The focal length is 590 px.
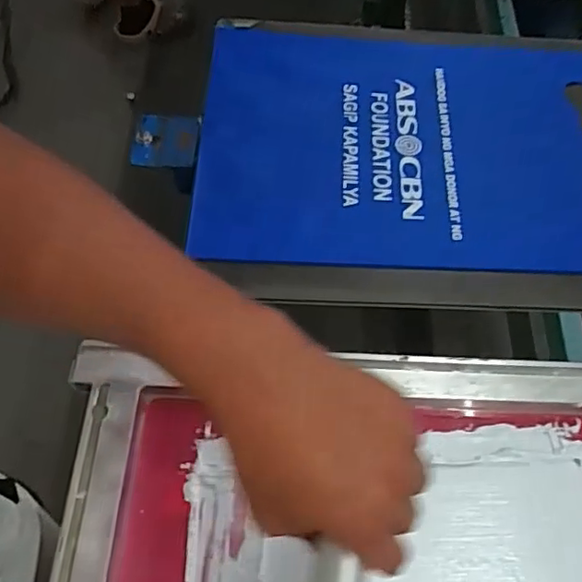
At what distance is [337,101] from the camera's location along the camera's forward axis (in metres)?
0.698

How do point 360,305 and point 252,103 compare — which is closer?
point 360,305

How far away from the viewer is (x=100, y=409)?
19.71 inches

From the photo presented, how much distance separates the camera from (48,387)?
64.8 centimetres

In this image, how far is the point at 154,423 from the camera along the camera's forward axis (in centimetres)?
50.9

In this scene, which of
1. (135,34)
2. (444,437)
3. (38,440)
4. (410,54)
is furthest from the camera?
(135,34)

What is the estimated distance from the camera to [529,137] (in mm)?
671

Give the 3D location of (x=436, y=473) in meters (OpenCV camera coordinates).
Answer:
(0.123, 0.153, 0.492)

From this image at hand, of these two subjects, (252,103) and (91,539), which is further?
(252,103)

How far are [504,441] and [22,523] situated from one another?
1.425ft

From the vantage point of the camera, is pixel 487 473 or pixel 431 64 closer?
pixel 487 473

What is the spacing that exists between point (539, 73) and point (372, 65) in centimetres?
21.2

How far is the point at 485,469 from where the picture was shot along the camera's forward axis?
491mm

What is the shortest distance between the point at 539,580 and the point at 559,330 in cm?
23.8

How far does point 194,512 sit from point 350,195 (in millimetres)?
345

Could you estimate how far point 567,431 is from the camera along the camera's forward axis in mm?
507

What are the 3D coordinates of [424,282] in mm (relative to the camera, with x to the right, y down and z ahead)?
(134, -8, 585)

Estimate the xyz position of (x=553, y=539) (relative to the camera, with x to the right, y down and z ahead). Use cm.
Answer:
(21.1, 19.9, 46.2)

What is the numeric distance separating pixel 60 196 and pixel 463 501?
379 millimetres

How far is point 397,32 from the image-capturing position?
0.757 m

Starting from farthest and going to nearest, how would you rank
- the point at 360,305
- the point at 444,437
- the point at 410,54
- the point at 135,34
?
the point at 135,34, the point at 410,54, the point at 360,305, the point at 444,437

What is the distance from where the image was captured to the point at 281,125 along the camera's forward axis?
2.211 ft

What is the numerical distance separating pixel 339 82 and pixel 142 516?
512 millimetres
